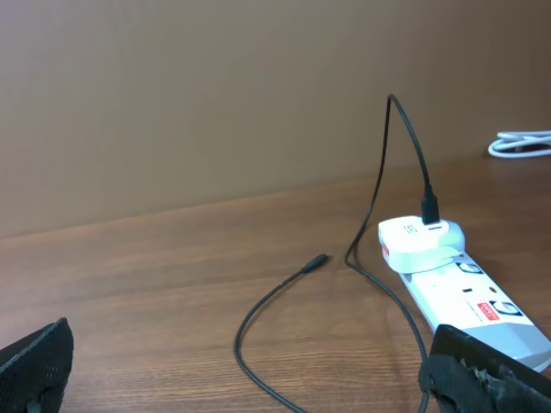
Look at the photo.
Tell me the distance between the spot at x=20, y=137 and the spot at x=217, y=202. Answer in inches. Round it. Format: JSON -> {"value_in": 14}
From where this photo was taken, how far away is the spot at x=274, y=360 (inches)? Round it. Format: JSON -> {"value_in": 13}
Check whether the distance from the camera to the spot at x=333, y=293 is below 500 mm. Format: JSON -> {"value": true}
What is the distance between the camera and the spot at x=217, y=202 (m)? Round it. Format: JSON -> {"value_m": 0.64}
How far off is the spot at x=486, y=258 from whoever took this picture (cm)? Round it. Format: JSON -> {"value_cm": 39}
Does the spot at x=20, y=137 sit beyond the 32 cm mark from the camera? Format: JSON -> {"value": true}
